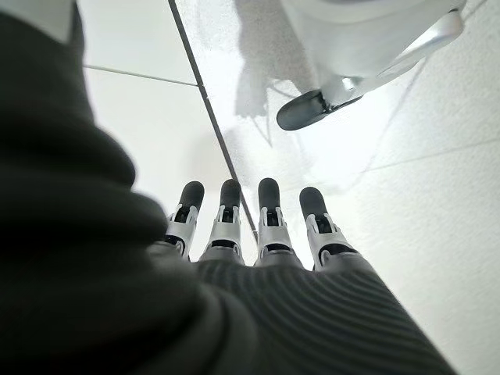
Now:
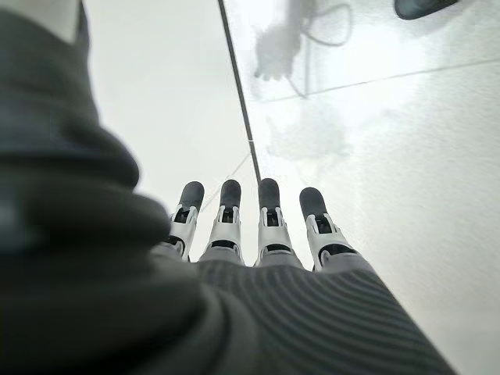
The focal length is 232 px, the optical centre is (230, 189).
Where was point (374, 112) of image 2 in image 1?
[375, 174]
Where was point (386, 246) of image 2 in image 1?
[416, 306]
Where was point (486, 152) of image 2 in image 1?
[491, 201]
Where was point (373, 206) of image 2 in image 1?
[394, 265]
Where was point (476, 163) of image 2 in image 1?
[484, 212]
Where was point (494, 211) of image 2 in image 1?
out of view
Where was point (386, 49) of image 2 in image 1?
[375, 119]
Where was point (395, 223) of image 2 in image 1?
[420, 280]
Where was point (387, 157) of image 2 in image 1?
[396, 214]
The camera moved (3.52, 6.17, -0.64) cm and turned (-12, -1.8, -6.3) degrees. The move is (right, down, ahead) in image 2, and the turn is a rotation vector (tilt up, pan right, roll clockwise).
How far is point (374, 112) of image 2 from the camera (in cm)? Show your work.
Match in image 1: (375, 174)
Lens distortion: small
Corrected for the turn = (375, 174) rotated by (12, 1.8, 6.3) degrees = (393, 141)
Disparity in y = 141 - 112 = 29 px
Pixels from centre = 141 - 189 = -48 px
Depth = (focal length * move down - pixels from centre * move ahead) / disparity = (232 * 6.17 - (-48) * (-0.64)) / 29 = (1431.44 - 30.72) / 29 = 1400.72 / 29 = 48.3 cm
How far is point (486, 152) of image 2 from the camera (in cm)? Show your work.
Match in image 1: (491, 201)
Lens distortion: too large to triangulate
Depth by eye ~ 45.2 cm
